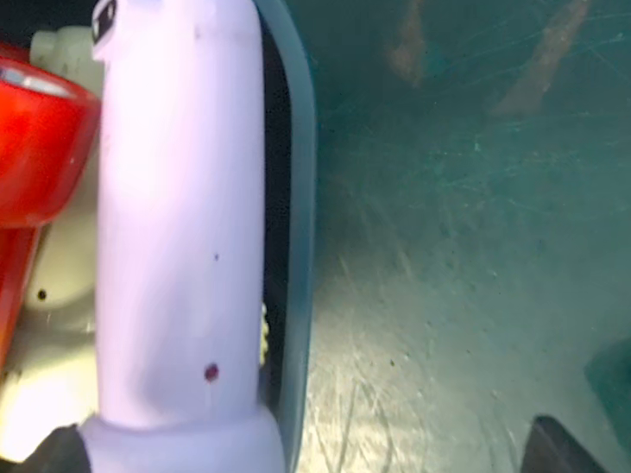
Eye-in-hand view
**Question:** I want the one farther from the camera, point (161,380) or point (569,450). Answer in a sentence.
**Answer:** Point (161,380) is further away.

**Question:** Pick the nearer of point (76,90) and point (135,8). Tell me briefly.
**Answer:** Point (135,8), by the look of it.

**Question:** From where the camera sits, does point (243,466) lie nearer than point (371,24)?
**Answer:** yes

**Question:** From where this photo was taken, how far away is point (242,317) (cm)? Round it. Tell me briefly.
**Answer:** Estimated at 13cm.

**Question:** How distant is point (243,466) from point (135,8) (cm)? Round it. Answer in a sentence.
**Answer:** The distance is about 10cm.

